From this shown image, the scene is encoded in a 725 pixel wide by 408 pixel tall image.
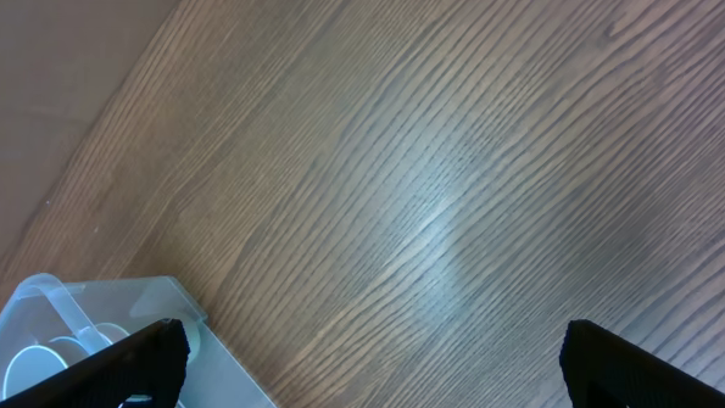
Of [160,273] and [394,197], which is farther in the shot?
[160,273]

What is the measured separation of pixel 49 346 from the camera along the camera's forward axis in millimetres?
291

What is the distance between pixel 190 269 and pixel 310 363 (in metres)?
0.168

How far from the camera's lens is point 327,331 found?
15.14 inches

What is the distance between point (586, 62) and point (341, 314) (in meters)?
0.306

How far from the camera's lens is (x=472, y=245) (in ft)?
1.121

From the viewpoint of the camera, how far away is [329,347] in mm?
384

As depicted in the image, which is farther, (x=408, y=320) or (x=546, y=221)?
(x=408, y=320)

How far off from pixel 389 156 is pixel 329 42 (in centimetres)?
13.0

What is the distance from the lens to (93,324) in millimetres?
307

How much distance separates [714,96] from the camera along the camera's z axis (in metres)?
0.286

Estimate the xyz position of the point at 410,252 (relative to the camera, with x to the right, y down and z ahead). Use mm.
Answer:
(43, 44, 359)

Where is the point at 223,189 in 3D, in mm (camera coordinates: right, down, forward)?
(-148, -16, 424)

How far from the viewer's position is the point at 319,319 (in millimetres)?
387

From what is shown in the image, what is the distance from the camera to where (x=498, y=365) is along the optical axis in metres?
0.334

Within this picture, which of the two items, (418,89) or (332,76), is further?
(332,76)

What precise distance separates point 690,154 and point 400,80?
0.776 feet

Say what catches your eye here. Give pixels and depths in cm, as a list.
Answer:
- container [93, 316]: 32.4 cm
